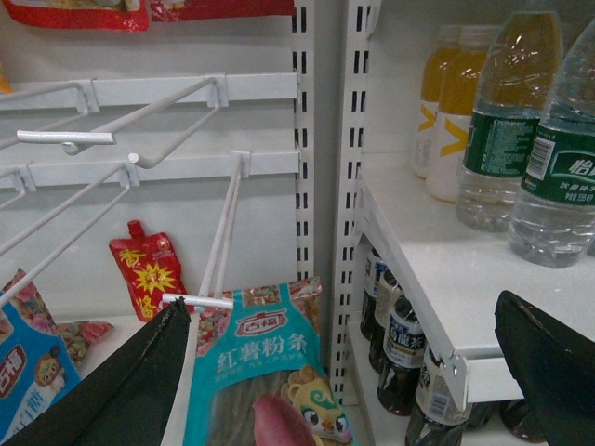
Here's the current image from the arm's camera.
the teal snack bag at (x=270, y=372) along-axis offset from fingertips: 235 mm
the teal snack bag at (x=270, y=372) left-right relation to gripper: left
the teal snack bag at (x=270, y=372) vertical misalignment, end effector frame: 314 mm down
